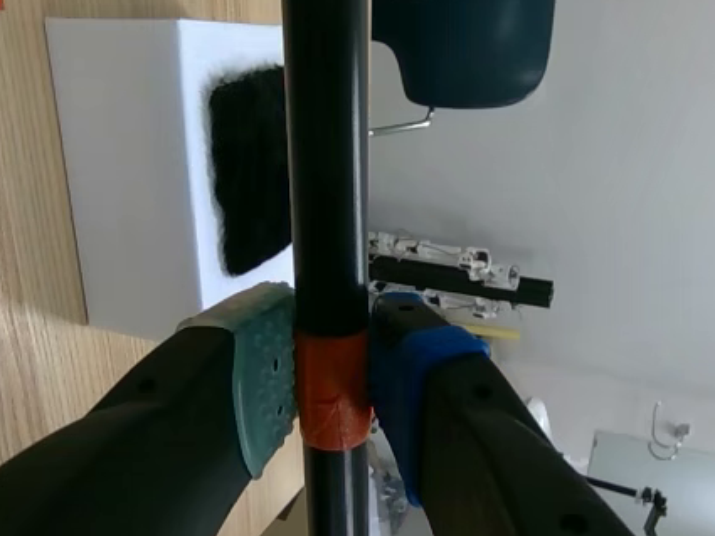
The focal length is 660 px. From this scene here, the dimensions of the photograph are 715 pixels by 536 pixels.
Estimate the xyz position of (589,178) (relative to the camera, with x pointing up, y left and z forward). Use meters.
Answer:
(0.227, -0.591, 1.652)

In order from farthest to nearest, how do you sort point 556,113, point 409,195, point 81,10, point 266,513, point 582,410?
point 582,410, point 409,195, point 556,113, point 266,513, point 81,10

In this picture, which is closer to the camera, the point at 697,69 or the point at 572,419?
the point at 697,69

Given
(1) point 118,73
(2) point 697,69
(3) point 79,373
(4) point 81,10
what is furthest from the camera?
(2) point 697,69

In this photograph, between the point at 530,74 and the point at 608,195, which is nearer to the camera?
the point at 530,74

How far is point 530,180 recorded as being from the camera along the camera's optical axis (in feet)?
5.701

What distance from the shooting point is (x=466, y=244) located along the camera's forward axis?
207.8cm

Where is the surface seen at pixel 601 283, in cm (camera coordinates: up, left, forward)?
(-4.6, -74.8, 198.0)

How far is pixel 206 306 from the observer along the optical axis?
1.060 feet

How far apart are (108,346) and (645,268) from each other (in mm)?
1762

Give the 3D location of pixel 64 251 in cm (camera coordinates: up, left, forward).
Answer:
(0.8, 14.8, 34.2)

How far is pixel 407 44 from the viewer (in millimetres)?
1058

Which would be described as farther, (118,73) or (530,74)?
(530,74)

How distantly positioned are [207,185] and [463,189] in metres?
1.609

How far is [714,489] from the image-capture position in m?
2.222

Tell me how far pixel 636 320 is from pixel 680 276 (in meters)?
0.290

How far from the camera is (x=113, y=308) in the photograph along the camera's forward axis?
348 millimetres

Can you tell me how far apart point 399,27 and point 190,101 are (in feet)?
2.779

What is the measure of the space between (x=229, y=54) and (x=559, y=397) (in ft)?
8.000

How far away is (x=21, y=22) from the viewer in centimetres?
30.2

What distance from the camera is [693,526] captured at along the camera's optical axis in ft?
7.342

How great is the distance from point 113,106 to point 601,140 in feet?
4.676

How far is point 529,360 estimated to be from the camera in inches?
101.73
